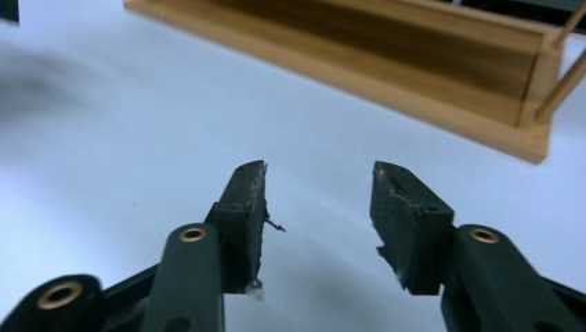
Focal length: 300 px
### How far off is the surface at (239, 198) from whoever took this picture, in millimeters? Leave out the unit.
78

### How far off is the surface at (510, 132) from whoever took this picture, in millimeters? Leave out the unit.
216

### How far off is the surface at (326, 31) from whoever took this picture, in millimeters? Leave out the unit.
329

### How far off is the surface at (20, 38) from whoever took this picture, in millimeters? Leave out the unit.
328

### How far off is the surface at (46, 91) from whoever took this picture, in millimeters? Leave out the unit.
264

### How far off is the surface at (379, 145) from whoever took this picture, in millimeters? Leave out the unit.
219

